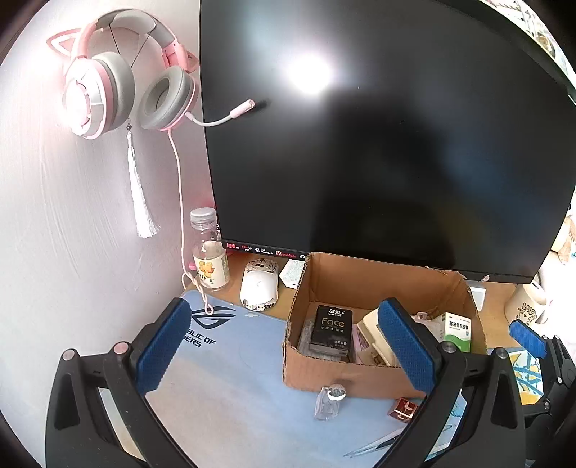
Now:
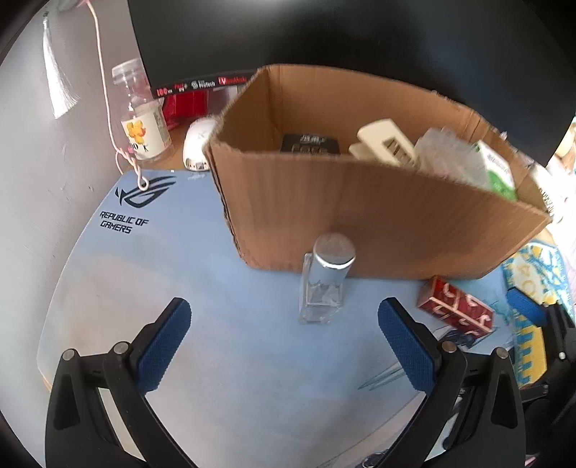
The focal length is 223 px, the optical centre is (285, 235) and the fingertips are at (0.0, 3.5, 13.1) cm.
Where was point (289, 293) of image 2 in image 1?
[310, 403]
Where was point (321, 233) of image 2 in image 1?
[331, 382]
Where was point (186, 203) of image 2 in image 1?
[244, 335]
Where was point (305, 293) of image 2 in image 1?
[319, 405]
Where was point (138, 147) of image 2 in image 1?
[205, 278]
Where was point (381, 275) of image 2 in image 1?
[367, 396]
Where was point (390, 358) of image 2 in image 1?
[365, 441]
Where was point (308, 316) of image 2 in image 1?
[319, 417]
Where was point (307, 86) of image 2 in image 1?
[337, 269]
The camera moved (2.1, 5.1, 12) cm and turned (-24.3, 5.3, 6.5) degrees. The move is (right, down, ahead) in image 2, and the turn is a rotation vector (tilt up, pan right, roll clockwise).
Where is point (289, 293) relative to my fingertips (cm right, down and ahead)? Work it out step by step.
In image 1: (310, 403)
Lens distortion: too large to triangulate
Depth by eye ~ 15.6 cm
Right of the camera = (x - centre x) * depth / focal length = (289 - 285) * 15.6 / 223 = 0.3 cm
Down from the camera = (y - centre y) * depth / focal length = (293 - 235) * 15.6 / 223 = 4.1 cm
From the fingertips = (right, down, depth) - fingertips = (0.3, 4.1, 15.6) - (0.0, 3.5, 13.1) = (0.3, 0.6, 2.5) cm
If I closed now, would that point be between the fingertips? no
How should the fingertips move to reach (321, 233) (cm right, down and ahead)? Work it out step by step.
In image 1: (331, 382)
Lens distortion: too large to triangulate
Depth by eye ~ 11.3 cm
Right of the camera = (x - centre x) * depth / focal length = (321 - 285) * 11.3 / 223 = 1.8 cm
Down from the camera = (y - centre y) * depth / focal length = (233 - 235) * 11.3 / 223 = -0.1 cm
From the fingertips = (right, down, depth) - fingertips = (1.8, -0.1, 11.3) - (0.0, 3.5, 13.1) = (1.8, -3.6, -1.8) cm
If I closed now, would that point be between the fingertips? no
